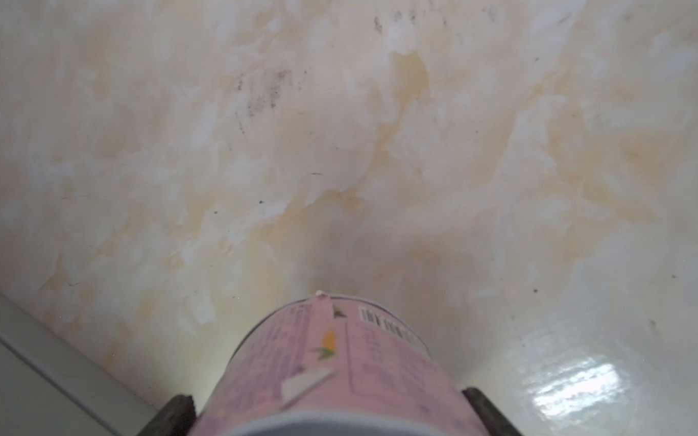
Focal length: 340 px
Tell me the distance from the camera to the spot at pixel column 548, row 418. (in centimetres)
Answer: 12.6
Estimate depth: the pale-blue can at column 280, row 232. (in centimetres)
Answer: Not in this picture.
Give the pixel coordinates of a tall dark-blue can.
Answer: Not in this picture.
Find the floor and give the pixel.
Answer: column 379, row 135
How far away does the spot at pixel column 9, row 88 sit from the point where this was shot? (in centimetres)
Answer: 20.2
